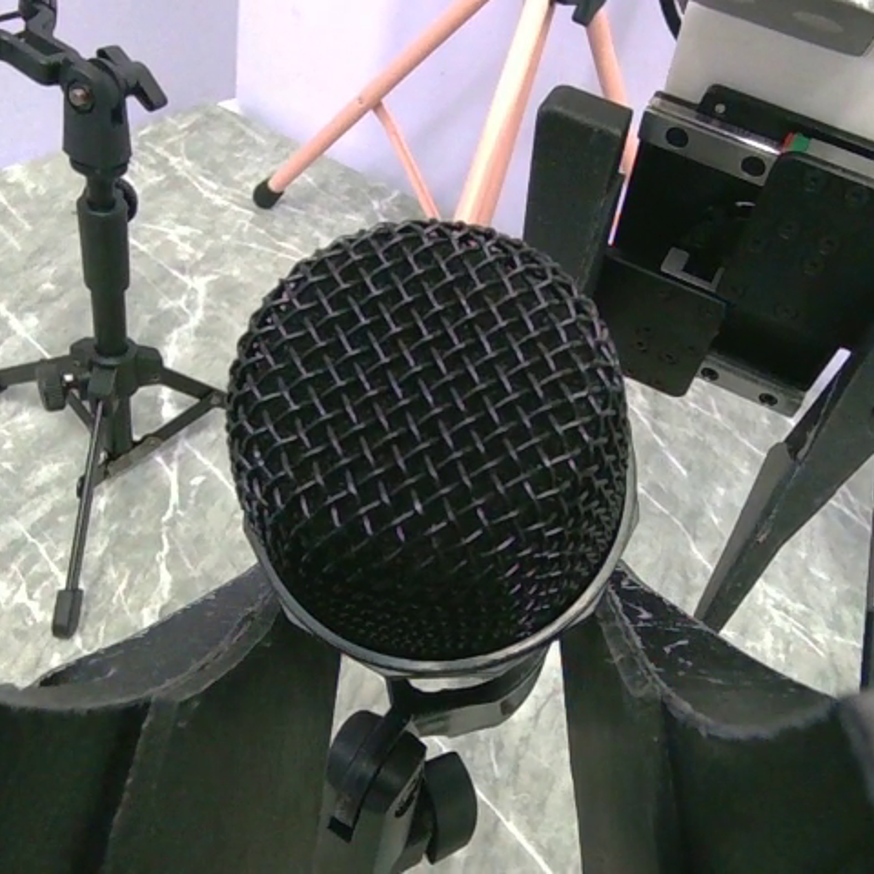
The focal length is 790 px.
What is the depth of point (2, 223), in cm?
55.5
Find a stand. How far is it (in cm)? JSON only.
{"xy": [516, 82], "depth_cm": 42.0}
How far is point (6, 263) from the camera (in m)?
0.524
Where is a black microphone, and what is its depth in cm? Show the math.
Location: (430, 428)
Endpoints: (233, 472), (626, 427)
Size in pixels = sqrt((626 - 233)^2 + (472 - 427)^2) = 396 px
Physical size: about 5.0 cm
Depth = focal length * physical size / size in pixels = 790 * 5.0 / 396 = 10.0 cm
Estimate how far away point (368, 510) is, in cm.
9.3
